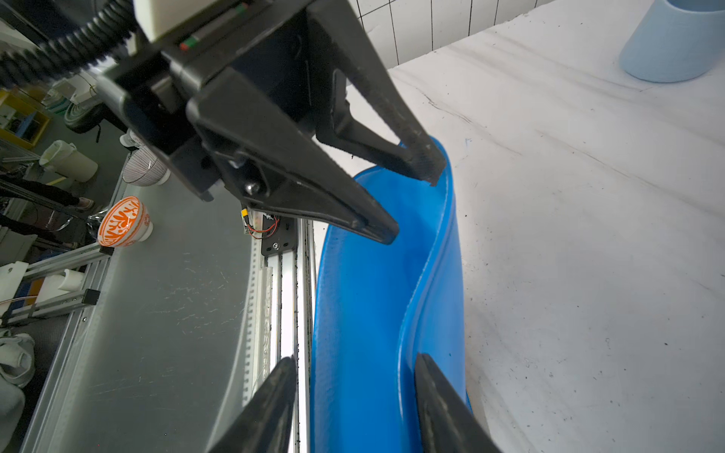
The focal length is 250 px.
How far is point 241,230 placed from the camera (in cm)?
50.9

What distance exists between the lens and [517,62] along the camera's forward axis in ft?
1.570

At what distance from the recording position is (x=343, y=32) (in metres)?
0.101

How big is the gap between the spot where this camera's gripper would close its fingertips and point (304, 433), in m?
0.317

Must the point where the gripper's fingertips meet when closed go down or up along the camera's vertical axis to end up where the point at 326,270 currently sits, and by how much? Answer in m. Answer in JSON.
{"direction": "up", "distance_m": 0.027}

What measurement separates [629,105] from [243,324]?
68.1 centimetres

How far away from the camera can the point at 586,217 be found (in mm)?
337

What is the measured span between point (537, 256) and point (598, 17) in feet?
1.514

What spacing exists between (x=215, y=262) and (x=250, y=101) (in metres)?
0.482

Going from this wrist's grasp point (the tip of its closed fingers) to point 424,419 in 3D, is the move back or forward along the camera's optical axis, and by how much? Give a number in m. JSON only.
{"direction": "back", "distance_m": 0.022}

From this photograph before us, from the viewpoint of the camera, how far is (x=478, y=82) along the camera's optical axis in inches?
19.16

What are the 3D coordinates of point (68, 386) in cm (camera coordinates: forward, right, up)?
(47.8, -53.7, -28.4)

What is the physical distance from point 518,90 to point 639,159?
20.2 cm

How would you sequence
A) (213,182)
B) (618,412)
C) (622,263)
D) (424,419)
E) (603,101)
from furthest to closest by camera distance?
(603,101), (622,263), (618,412), (213,182), (424,419)

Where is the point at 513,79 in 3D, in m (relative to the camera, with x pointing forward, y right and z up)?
(0.465, 0.295, 0.251)

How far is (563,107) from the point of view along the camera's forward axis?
0.412 metres

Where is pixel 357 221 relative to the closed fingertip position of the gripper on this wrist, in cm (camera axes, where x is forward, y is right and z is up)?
(1.3, 0.1, 5.2)

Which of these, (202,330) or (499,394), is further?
(202,330)

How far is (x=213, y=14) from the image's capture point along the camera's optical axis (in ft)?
0.298

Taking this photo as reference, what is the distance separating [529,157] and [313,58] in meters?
0.409

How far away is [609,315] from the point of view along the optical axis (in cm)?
29.0

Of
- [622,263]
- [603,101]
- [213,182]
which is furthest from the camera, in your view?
[603,101]

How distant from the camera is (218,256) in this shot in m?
0.498

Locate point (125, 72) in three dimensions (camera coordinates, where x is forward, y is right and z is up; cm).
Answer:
(7.9, -7.1, 4.4)

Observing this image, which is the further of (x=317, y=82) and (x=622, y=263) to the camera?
(x=622, y=263)

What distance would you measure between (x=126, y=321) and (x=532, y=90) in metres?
0.862
